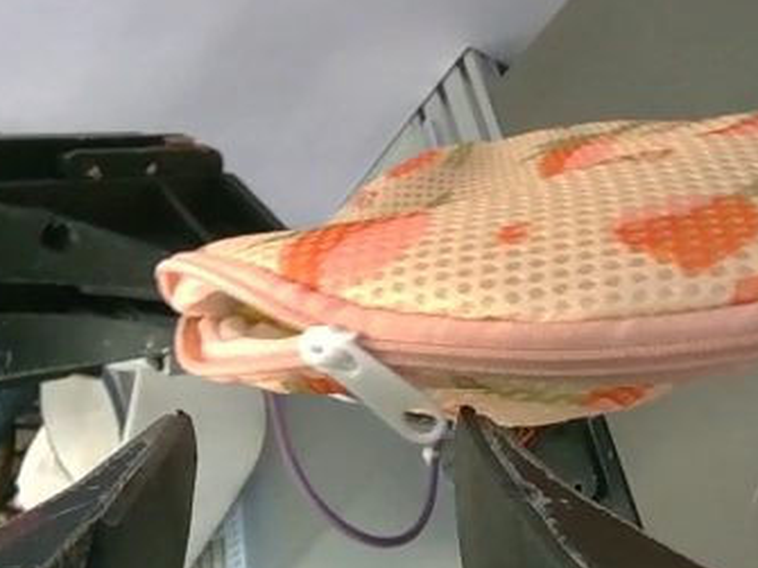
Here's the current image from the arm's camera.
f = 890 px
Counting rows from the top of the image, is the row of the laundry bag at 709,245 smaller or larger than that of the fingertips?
smaller
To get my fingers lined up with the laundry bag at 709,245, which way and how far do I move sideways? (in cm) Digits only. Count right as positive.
5.7
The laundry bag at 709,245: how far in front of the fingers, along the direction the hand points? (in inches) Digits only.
0.4
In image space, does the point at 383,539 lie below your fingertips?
yes
